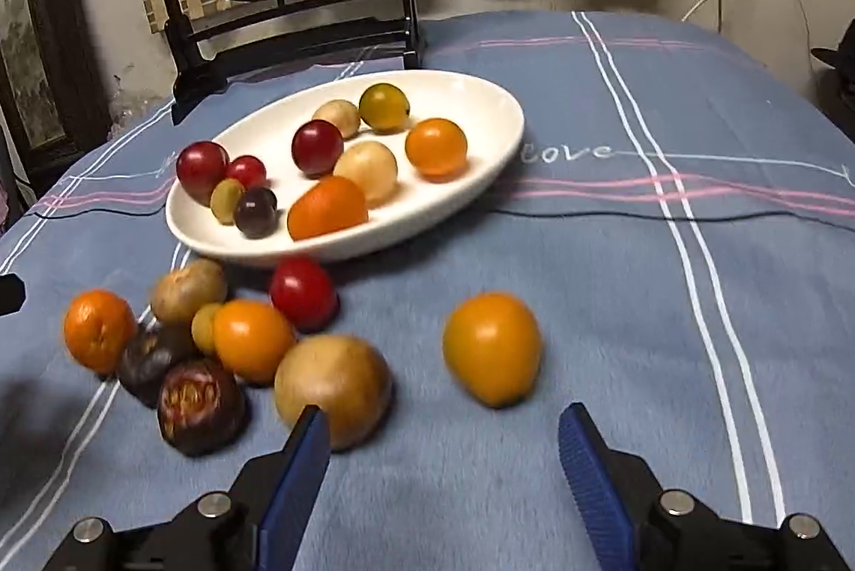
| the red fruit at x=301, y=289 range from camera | 0.203 metres |
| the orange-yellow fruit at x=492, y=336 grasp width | 0.036 metres |
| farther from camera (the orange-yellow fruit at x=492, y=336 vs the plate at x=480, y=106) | the plate |
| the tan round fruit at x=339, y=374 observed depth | 0.157 metres |
